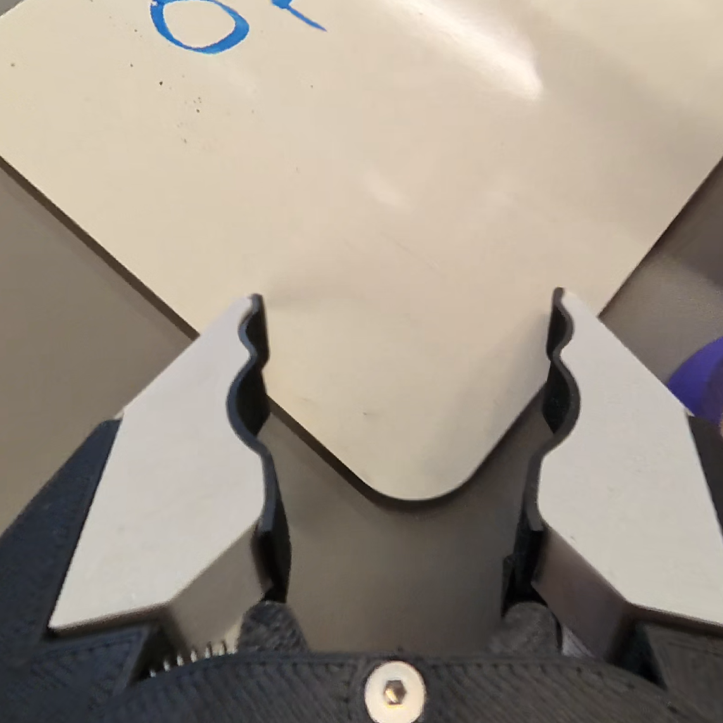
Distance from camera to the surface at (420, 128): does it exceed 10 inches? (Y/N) N
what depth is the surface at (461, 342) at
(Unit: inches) 5.9 inches
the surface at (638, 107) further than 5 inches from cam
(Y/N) Y
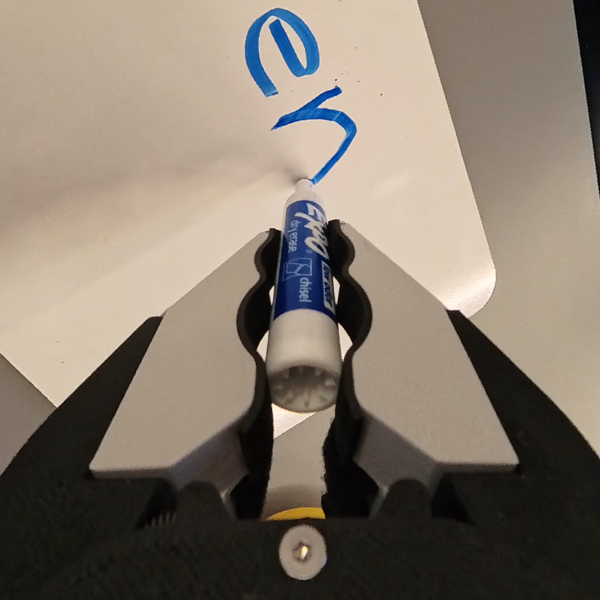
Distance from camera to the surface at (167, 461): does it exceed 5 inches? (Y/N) N
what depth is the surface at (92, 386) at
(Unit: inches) 3.1 inches
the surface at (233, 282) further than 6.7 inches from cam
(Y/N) N
